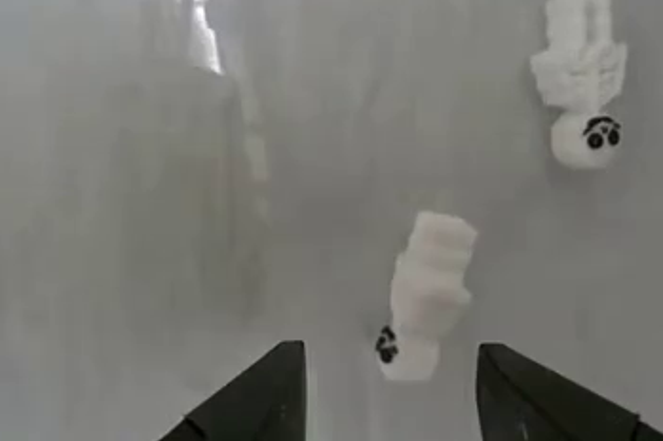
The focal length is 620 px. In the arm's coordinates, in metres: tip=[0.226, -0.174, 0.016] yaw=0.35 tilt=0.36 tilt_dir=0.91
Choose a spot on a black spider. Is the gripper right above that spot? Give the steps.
Black spider: at (601, 134)
Where the gripper would land: (356, 339)
Offset right in the image ≈ 0.050 m
Offset up in the image ≈ 0.043 m
Image right, in the arm's axes = (cos(yaw), sin(yaw)) = (cos(0.35), sin(0.35)) = (0.939, 0.343)
Image up, in the arm's axes = (-sin(yaw), cos(yaw)) = (-0.343, 0.939)
Move = offset right × image right + offset up × image up = 0.050 × (0.939, 0.343) + 0.043 × (-0.343, 0.939) = (0.032, 0.058) m
Goal = tip + move = (0.226, -0.174) + (0.032, 0.058) = (0.258, -0.116) m
Distance to move = √(0.032² + 0.058²) = 0.066 m
Lined up (within 0.02 m)? 0.066 ≥ 0.02, so no
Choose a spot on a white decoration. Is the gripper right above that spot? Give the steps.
White decoration: at (580, 67)
Where the gripper would land: (356, 339)
Offset right in the image ≈ 0.047 m
Offset up in the image ≈ 0.056 m
Image right, in the arm's axes = (cos(yaw), sin(yaw)) = (cos(0.35), sin(0.35)) = (0.939, 0.343)
Image up, in the arm's axes = (-sin(yaw), cos(yaw)) = (-0.343, 0.939)
Move = offset right × image right + offset up × image up = 0.047 × (0.939, 0.343) + 0.056 × (-0.343, 0.939) = (0.025, 0.069) m
Goal = tip + move = (0.226, -0.174) + (0.025, 0.069) = (0.251, -0.105) m
Distance to move = √(0.025² + 0.069²) = 0.073 m
Lined up (within 0.02 m)? 0.073 ≥ 0.02, so no
